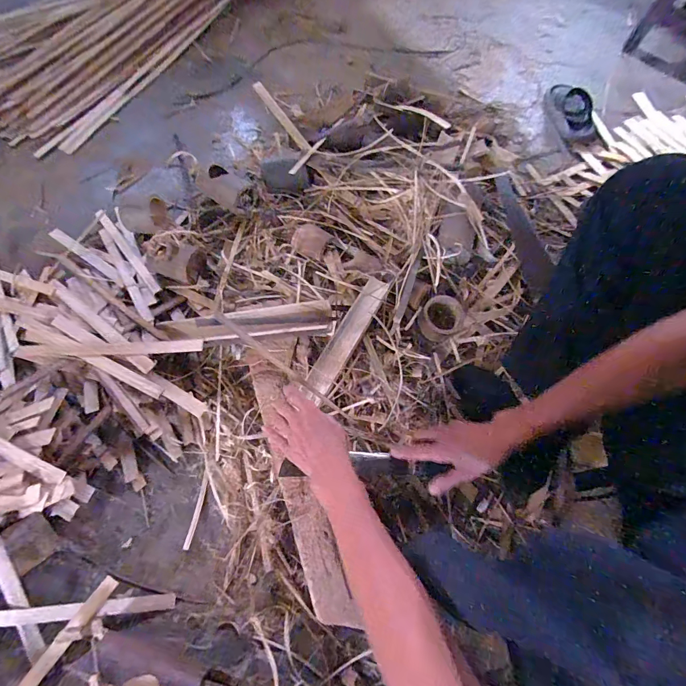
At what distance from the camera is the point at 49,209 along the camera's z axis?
2.841 feet

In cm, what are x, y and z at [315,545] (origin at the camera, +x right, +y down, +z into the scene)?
(-3.8, 28.5, 51.2)

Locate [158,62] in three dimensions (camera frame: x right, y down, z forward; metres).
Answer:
(-0.597, -0.911, 1.182)

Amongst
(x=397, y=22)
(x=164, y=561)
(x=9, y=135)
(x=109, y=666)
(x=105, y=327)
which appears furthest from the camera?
(x=397, y=22)

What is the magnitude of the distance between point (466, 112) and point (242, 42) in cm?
82.1

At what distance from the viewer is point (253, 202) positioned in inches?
31.65

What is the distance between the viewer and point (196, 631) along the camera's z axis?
19.84 inches

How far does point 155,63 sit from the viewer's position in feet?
3.899

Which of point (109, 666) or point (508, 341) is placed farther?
point (508, 341)

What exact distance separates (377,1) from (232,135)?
838 millimetres

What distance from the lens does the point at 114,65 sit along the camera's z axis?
3.831ft

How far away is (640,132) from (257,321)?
109.7 centimetres

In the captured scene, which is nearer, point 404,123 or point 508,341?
point 508,341

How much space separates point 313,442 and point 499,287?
1.729 ft

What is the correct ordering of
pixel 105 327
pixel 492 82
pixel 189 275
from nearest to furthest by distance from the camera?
pixel 105 327, pixel 189 275, pixel 492 82

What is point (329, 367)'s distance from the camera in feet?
2.054

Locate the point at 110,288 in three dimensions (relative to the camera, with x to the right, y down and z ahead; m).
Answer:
(-0.466, -0.109, 0.731)

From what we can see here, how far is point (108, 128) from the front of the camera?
97.9 cm

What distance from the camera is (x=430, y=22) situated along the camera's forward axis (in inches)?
50.63

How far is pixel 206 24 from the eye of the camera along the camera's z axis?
118.1 cm

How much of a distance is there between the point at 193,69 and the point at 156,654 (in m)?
1.571

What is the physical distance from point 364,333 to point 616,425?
38.3 centimetres
